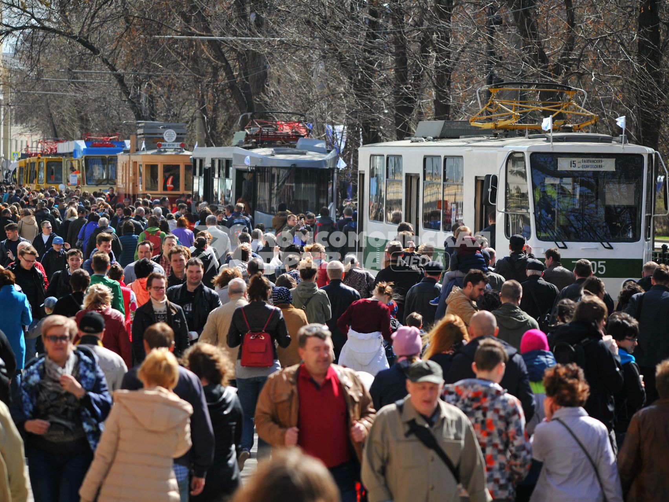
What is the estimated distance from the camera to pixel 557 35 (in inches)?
1680

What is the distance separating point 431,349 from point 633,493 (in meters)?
2.27

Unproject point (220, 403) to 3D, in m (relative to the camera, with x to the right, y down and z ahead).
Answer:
(-0.63, 0.84, 12.10)

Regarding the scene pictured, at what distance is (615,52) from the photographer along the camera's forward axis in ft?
138

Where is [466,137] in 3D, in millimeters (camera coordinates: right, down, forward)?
(2167, -1863, 35901)

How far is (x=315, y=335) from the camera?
11.7 m

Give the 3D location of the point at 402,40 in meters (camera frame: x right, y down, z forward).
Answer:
(1.46, -4.55, 47.09)

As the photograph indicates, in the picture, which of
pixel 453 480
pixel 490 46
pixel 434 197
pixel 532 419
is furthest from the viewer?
pixel 490 46

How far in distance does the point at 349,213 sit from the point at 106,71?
107 ft

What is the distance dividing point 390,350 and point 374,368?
3.10 m

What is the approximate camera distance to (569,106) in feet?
119

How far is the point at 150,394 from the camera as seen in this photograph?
10736 mm

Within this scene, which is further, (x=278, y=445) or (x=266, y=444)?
(x=266, y=444)

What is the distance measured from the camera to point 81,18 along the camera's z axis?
6283 centimetres

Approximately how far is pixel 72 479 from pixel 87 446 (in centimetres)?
21

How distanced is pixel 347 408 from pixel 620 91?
2891 centimetres

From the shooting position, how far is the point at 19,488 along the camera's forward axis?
10558mm

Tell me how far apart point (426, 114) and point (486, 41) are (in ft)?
56.1

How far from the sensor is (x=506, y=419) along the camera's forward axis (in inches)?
444

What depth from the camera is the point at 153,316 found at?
17128mm

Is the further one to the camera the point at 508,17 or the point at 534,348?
the point at 508,17

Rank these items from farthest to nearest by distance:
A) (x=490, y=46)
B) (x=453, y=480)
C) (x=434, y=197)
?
(x=490, y=46) → (x=434, y=197) → (x=453, y=480)

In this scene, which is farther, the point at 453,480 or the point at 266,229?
the point at 266,229
